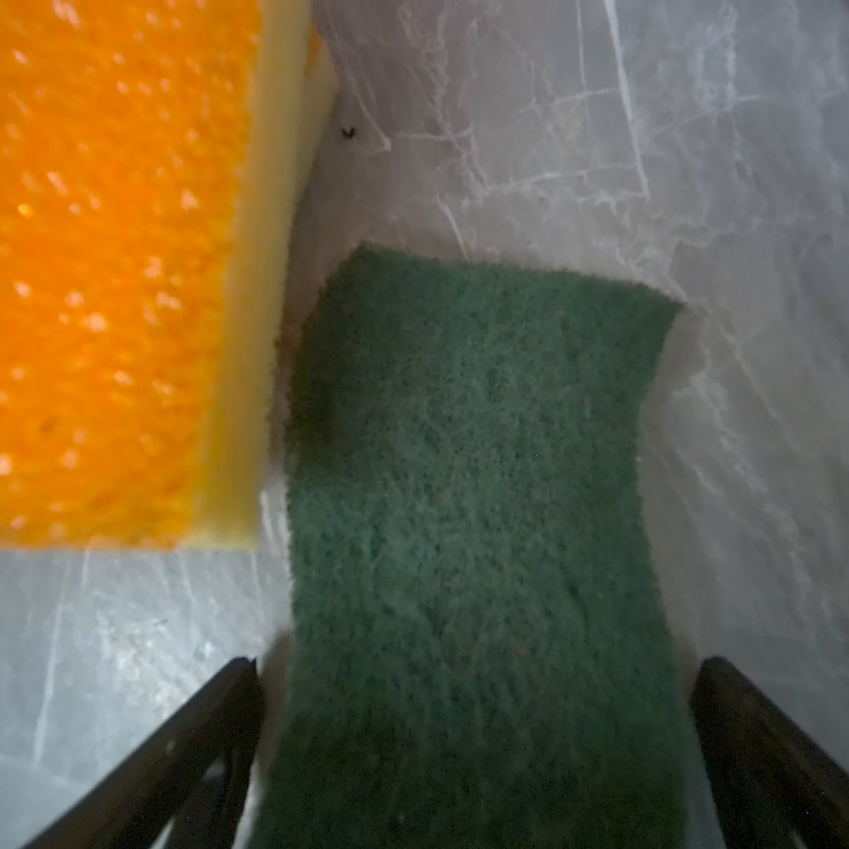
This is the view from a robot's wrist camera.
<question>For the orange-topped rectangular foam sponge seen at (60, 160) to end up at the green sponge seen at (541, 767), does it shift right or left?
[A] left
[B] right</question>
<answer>[B] right</answer>
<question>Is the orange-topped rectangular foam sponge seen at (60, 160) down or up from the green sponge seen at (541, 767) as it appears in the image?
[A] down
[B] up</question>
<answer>[B] up</answer>
